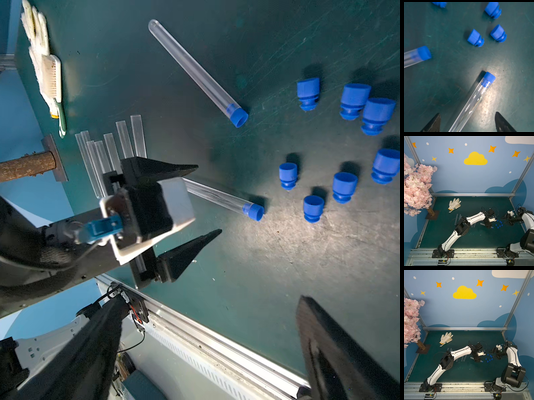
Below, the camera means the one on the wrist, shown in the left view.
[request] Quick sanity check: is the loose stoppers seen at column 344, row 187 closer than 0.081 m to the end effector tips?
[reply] No
